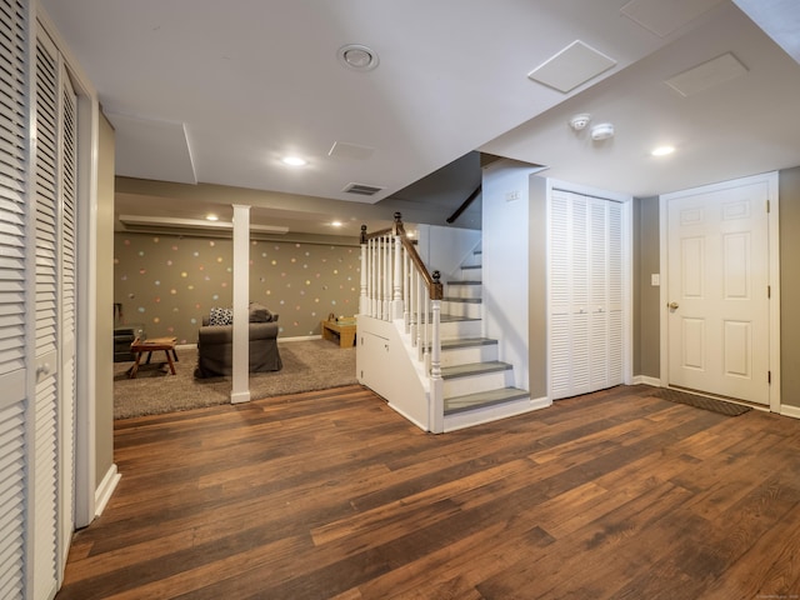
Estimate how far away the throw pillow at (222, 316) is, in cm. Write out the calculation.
Opposite edges: (208, 317), (233, 317)
Real size ≈ 36.5 cm
Size in the image = 233 - 208 = 25 px
Focal length ≈ 340 px
Distance = focal length × real size / size in the image = 340 × 36.5 / 25 = 496.4 cm
